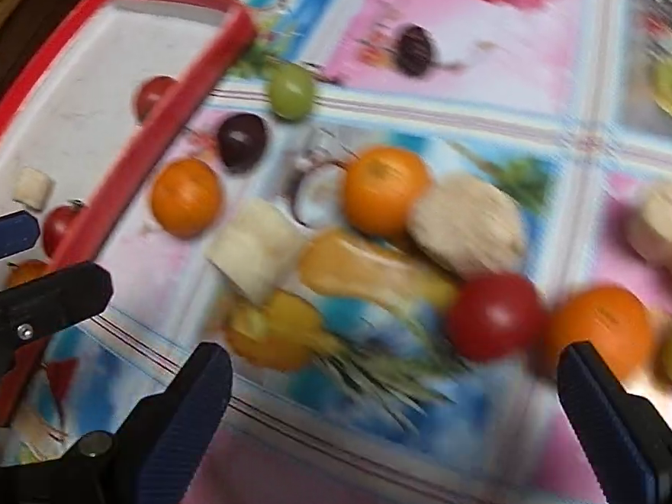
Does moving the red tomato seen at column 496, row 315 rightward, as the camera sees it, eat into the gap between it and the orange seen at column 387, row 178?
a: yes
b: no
b
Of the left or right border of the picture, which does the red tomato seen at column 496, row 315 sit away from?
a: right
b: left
b
